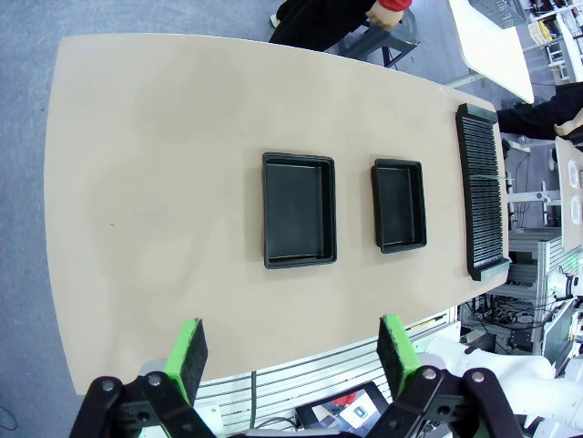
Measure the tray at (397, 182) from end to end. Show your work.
Physical size ~ 19.0 cm
Opposite edges: (395, 159), (402, 250)
Size in the image = sqrt((402 - 395)**2 + (250 - 159)**2) = 91 px
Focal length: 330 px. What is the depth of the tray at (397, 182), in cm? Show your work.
Depth = focal length * physical size / size in the image = 330 * 19.0 / 91 = 68.9 cm
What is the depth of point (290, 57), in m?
0.577
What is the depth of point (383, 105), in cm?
67.5
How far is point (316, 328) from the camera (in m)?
0.601
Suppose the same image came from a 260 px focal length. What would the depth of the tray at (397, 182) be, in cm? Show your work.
Depth = focal length * physical size / size in the image = 260 * 19.0 / 91 = 54.3 cm
